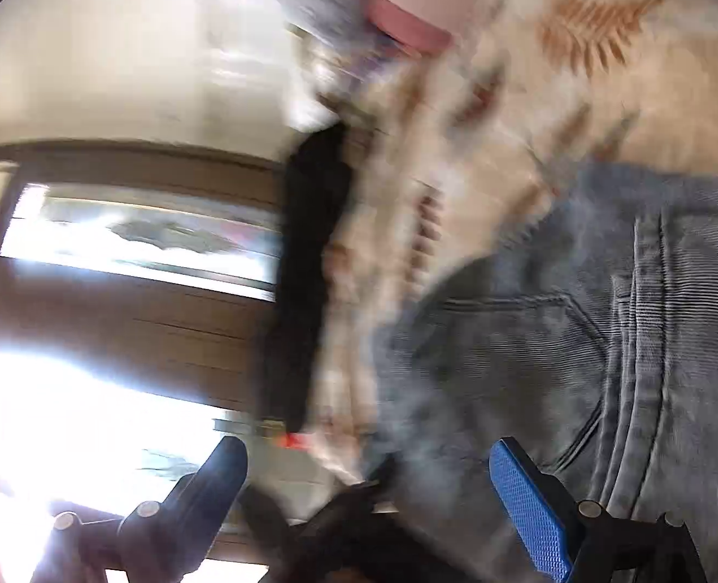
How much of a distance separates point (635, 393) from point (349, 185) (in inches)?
27.24

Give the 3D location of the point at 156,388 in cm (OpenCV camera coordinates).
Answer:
(-73.9, 32.3, 101.8)

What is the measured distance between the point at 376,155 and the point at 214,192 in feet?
2.745

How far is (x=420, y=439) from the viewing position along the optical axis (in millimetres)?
229

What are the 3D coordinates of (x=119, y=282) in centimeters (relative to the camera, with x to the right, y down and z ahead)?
(-88.7, -7.1, 101.8)

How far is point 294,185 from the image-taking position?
27.44 inches

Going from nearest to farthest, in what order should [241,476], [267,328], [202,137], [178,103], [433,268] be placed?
[241,476], [433,268], [267,328], [178,103], [202,137]

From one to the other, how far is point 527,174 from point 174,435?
1.309 m

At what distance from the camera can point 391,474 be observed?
0.251 metres

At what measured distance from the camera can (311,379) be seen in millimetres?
638

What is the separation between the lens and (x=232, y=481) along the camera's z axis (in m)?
0.083

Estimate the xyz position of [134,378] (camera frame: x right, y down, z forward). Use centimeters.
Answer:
(-81.9, 28.2, 98.6)

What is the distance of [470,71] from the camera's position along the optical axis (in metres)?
0.361

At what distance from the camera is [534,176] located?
23.1 cm

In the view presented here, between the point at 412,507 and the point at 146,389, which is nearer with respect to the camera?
the point at 412,507

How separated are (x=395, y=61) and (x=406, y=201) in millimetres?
382

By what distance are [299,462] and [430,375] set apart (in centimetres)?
119.3

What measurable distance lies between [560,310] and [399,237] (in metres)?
0.302

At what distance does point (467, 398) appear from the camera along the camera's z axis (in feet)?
0.650

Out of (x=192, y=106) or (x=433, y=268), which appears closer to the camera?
(x=433, y=268)

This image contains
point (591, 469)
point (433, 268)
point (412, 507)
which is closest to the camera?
point (591, 469)

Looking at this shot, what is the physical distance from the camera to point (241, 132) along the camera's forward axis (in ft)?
3.879

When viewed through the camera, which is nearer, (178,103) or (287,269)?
(287,269)
